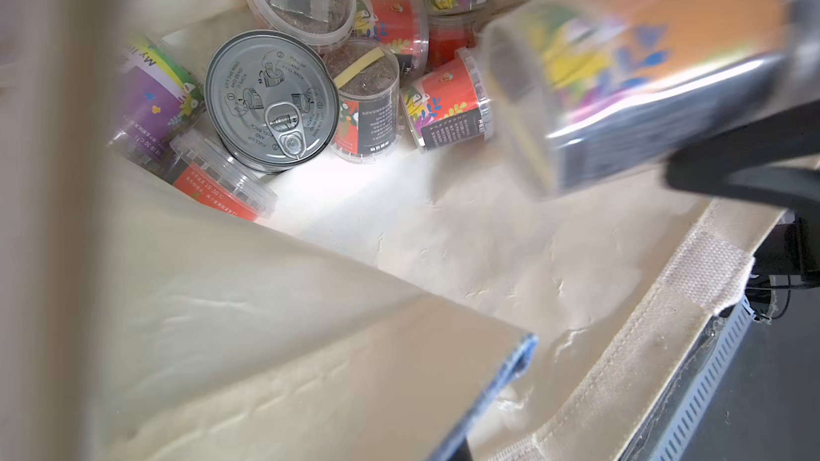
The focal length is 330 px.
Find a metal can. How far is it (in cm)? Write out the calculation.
Position in the image: (269, 86)
Opposite edges: (214, 125), (328, 72)
Size in the image = √((328 - 214)² + (125 - 72)²) = 126 px
Physical size ≈ 7.3 cm
Depth = focal length · physical size / size in the image = 330 · 7.3 / 126 = 19.1 cm
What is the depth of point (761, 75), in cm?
7.7
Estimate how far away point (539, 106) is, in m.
0.08
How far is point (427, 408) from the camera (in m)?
0.07
